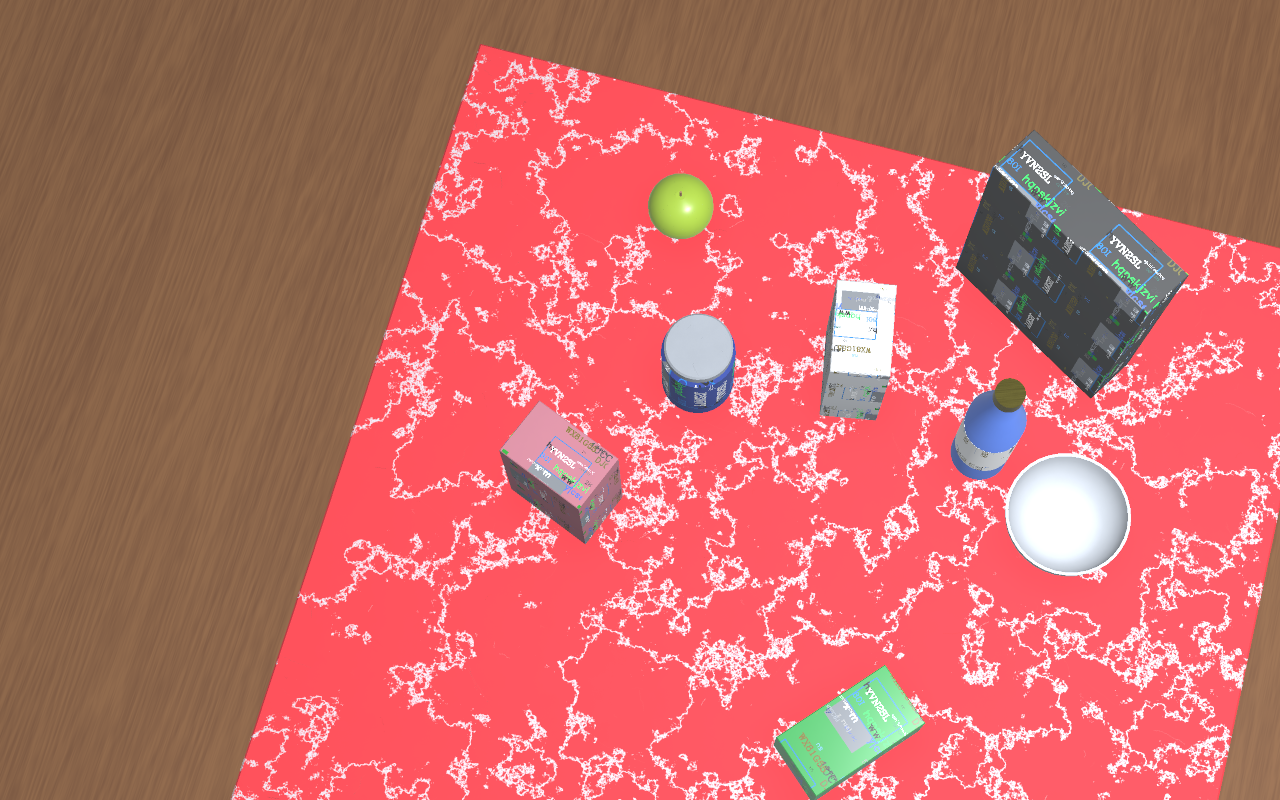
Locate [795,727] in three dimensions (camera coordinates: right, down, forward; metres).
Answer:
(0.156, 0.328, 2.172)

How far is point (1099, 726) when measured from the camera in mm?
2234

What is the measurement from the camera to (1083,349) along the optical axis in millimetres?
2241

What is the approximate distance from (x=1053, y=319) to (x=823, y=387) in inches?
9.78

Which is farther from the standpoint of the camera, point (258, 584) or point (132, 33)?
point (132, 33)

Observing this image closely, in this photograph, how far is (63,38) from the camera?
348.7 cm

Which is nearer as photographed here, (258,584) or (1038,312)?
(1038,312)

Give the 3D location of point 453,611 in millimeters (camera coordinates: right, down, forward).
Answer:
(-196, 222, 2278)

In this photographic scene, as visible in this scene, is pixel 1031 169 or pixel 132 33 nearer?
pixel 1031 169

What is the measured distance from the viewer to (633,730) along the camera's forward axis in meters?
2.241

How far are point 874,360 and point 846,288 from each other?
3.17 inches

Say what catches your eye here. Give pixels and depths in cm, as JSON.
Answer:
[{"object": "bowl", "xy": [1067, 514], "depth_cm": 229.1}]

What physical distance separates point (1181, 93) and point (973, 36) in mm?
339

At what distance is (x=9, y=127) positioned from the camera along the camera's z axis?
3447mm

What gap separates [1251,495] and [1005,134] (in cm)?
123.3

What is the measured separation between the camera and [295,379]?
3.325 metres

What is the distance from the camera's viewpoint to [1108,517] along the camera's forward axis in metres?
2.273

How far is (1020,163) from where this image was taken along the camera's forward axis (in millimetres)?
2088
